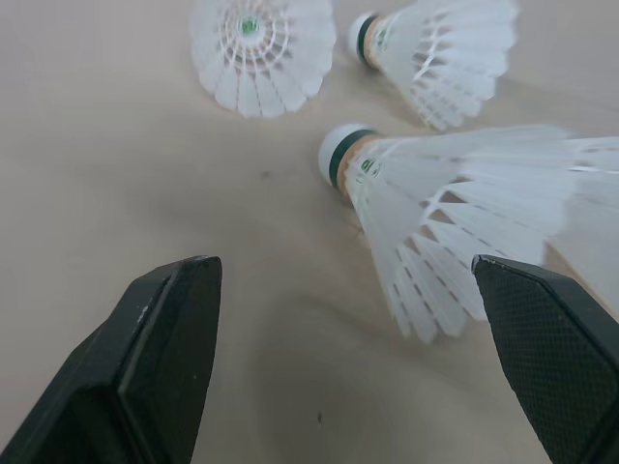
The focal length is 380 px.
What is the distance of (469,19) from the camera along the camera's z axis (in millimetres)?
175

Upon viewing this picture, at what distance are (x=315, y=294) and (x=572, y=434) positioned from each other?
0.255 feet

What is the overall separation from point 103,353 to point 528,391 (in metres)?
0.08

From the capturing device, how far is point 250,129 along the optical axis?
170 millimetres

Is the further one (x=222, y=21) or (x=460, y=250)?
(x=222, y=21)

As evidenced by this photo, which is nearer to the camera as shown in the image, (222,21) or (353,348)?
(353,348)

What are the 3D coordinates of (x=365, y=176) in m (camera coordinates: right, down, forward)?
(0.019, -0.020, 0.128)

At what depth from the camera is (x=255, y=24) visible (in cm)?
20.1

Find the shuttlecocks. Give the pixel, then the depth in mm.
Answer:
(435,203), 114 mm

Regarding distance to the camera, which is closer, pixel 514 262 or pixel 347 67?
pixel 514 262

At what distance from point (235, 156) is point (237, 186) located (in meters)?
0.02

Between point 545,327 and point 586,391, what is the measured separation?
0.038 feet

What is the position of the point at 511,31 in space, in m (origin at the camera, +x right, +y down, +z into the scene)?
(0.099, -0.100, 0.183)

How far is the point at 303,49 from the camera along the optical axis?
194mm

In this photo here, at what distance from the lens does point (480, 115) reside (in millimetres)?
176

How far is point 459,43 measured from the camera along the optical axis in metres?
0.18

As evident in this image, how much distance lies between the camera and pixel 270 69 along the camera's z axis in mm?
186

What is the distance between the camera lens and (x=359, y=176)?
0.13m
